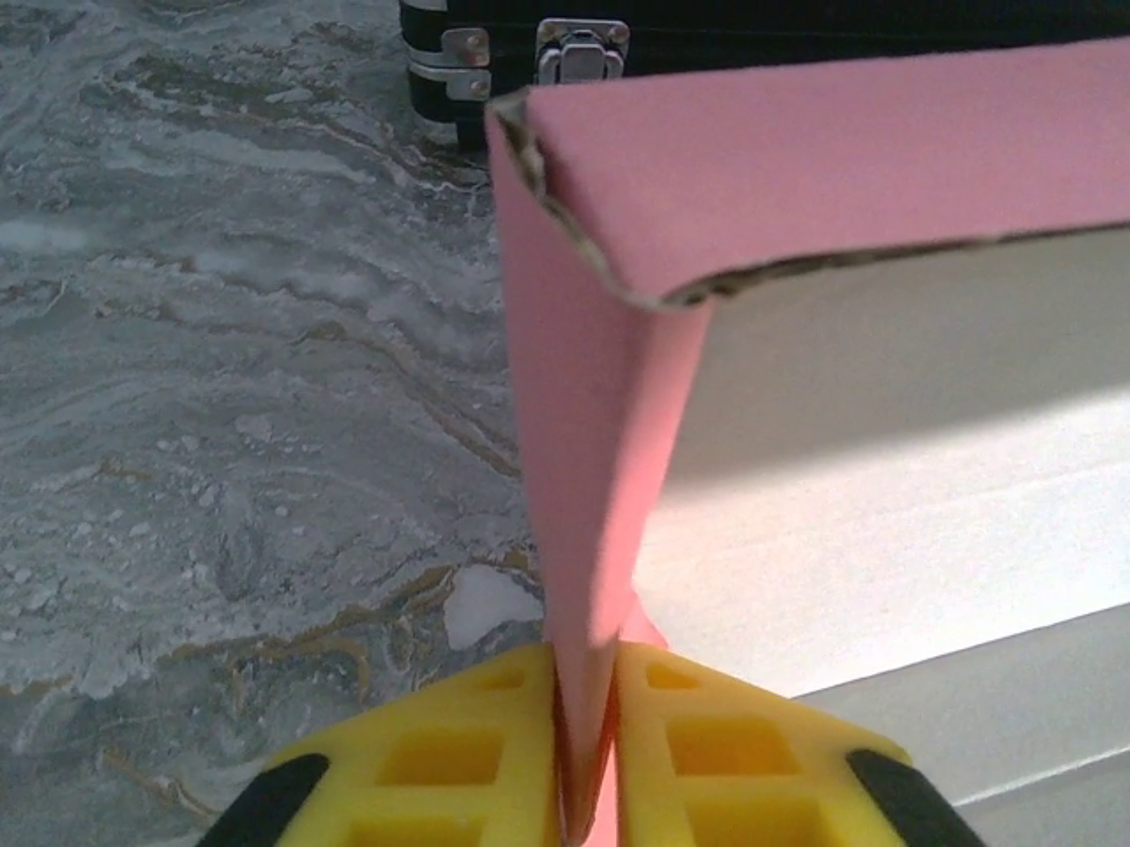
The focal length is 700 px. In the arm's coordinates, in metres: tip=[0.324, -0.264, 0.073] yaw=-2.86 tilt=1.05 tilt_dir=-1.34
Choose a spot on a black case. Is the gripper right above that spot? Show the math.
Black case: at (477, 52)
Going straight down, the gripper lands at: (583, 685)
Offset right in the picture ≈ -0.030 m
Offset up in the picture ≈ 0.178 m
Picture right, in the arm's axes = (cos(yaw), sin(yaw)) = (cos(-2.86), sin(-2.86)) = (-0.961, -0.278)
Picture up, in the arm's axes = (-sin(yaw), cos(yaw)) = (0.278, -0.961)
Move = offset right × picture right + offset up × picture up = -0.030 × (-0.961, -0.278) + 0.178 × (0.278, -0.961) = (0.078, -0.163) m
New position = tip + move = (0.324, -0.264) + (0.078, -0.163) = (0.402, -0.427) m
Length of the move = √(0.078² + (-0.163)²) = 0.181 m
Lined up (within 0.02 m)? 0.181 ≥ 0.02, so no
